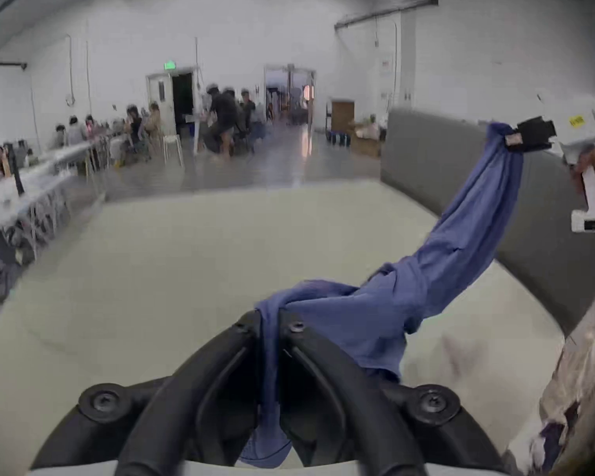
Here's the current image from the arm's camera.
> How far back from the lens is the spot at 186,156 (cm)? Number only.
380.8
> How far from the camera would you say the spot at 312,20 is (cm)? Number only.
473.8
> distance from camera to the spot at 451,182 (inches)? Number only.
36.8
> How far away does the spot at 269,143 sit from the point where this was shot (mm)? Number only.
4934
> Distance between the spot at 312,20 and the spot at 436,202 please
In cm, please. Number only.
748.8
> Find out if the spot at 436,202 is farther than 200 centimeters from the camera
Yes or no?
no
